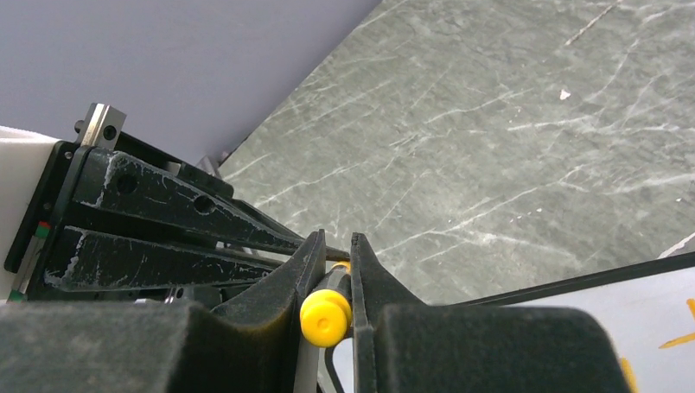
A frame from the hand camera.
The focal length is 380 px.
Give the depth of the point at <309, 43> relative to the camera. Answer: Roughly 61.7 centimetres.
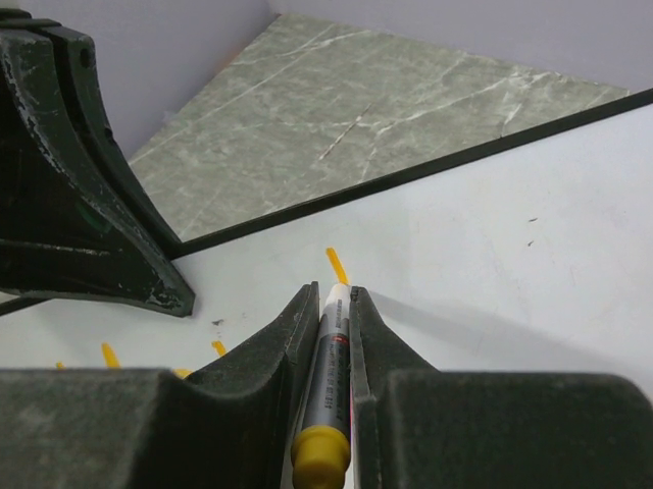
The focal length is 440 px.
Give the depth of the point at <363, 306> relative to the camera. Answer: Roughly 12.3 centimetres.
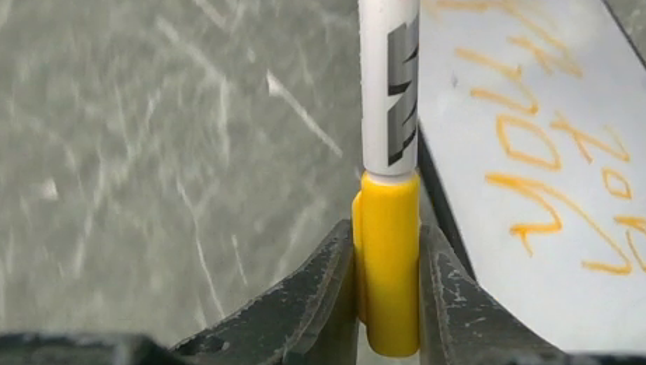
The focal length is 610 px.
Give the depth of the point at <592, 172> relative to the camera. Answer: Roughly 31.1 centimetres.
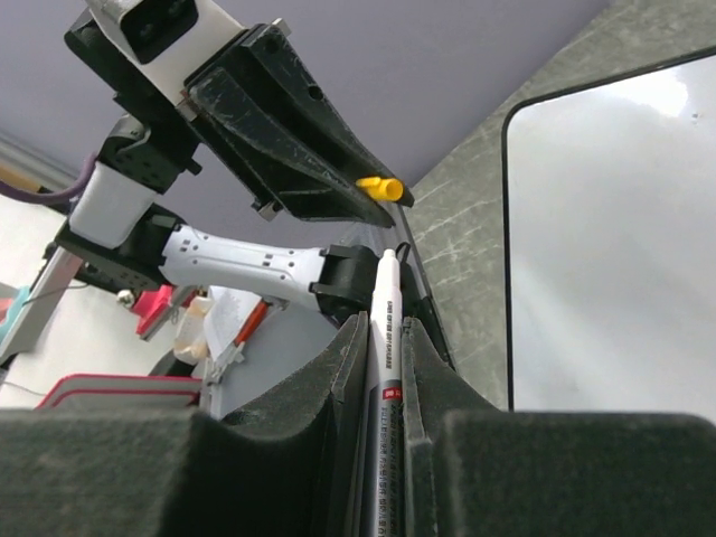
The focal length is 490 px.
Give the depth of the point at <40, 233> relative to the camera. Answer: Roughly 314.6 centimetres.
